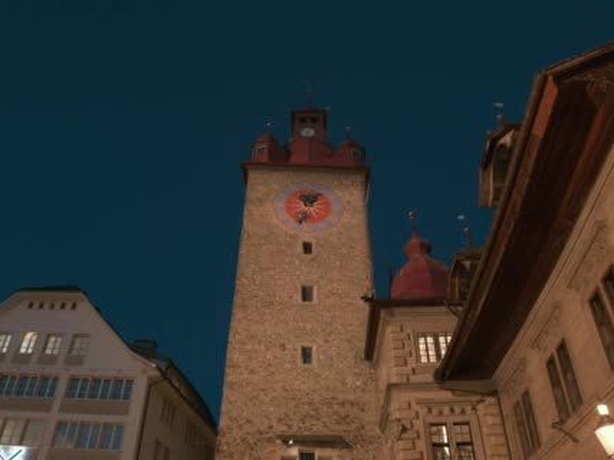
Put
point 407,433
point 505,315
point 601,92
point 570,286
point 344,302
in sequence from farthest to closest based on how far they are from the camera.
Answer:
1. point 344,302
2. point 407,433
3. point 505,315
4. point 570,286
5. point 601,92

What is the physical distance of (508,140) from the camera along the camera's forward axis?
15945mm

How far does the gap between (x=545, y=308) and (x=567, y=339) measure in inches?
46.4

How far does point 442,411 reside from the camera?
759 inches

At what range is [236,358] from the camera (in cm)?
3010

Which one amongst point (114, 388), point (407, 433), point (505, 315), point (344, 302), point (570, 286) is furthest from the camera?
point (344, 302)

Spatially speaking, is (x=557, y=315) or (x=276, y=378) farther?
(x=276, y=378)

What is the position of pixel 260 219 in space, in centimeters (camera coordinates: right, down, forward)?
(-303, -71, 3707)

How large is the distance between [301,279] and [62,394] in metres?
14.3

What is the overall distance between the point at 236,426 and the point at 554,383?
58.3 ft

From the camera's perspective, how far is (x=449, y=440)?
18.8 metres

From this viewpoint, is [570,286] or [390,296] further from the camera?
[390,296]

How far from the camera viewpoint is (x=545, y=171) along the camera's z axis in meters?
10.9

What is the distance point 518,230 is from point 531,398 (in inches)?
220

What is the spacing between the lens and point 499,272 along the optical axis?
13681mm

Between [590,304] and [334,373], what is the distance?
1985 centimetres

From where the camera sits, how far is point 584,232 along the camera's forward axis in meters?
11.2

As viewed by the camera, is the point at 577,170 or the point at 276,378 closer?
the point at 577,170

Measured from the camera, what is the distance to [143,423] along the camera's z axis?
85.2 feet

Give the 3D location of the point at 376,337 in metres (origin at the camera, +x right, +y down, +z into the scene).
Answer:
(3.25, 5.04, 26.40)

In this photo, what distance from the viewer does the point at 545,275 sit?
13.4 meters

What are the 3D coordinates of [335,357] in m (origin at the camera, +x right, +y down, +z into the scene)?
(1.56, 6.90, 30.45)

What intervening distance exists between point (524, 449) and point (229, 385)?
1648 centimetres
